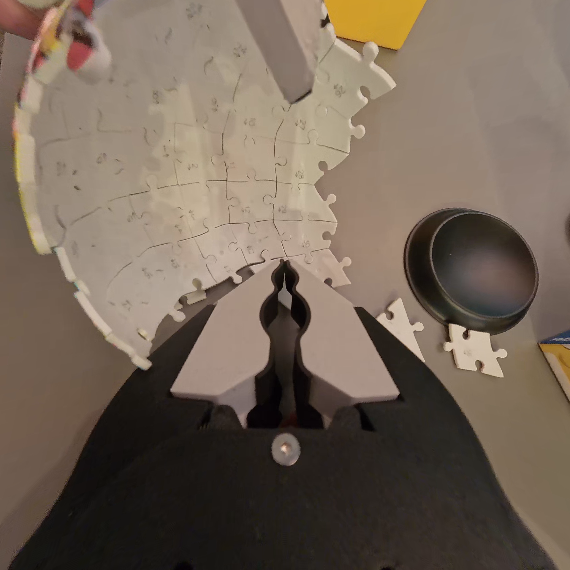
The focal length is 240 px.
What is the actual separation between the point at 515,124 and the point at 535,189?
0.061 meters

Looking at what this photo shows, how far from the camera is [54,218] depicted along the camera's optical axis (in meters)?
0.067

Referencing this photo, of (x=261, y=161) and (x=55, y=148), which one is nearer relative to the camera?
(x=55, y=148)

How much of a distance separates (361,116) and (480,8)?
0.188 m

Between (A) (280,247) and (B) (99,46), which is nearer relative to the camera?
(B) (99,46)

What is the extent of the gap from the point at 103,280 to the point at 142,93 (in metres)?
0.066

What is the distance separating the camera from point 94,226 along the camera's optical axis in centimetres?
8.4

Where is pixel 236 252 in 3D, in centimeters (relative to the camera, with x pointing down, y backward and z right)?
(-2.0, -14.9, -3.0)

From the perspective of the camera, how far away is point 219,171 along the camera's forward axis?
0.424 feet

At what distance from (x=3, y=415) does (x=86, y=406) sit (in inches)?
1.59

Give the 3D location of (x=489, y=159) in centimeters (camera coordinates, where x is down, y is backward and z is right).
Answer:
(-9.9, -18.9, 16.1)

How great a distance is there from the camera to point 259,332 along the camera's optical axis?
0.273 ft

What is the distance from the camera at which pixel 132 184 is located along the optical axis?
0.327 feet

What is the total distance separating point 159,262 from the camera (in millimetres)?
116

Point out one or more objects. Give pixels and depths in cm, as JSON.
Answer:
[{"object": "stand", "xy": [475, 274], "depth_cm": 15.2}, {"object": "puzzle ball", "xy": [185, 185], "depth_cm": 12.1}]

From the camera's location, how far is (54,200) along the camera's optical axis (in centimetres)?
6.8

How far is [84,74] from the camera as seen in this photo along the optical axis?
53 mm

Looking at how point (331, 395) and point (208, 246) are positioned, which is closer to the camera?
point (331, 395)
